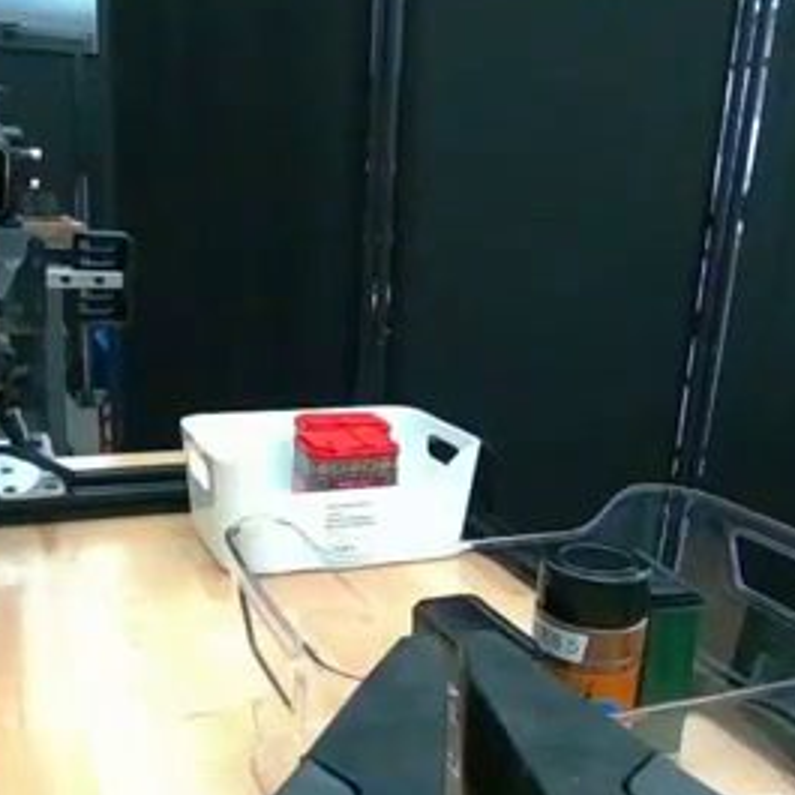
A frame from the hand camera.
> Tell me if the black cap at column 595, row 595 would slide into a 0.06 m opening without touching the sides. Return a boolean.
true
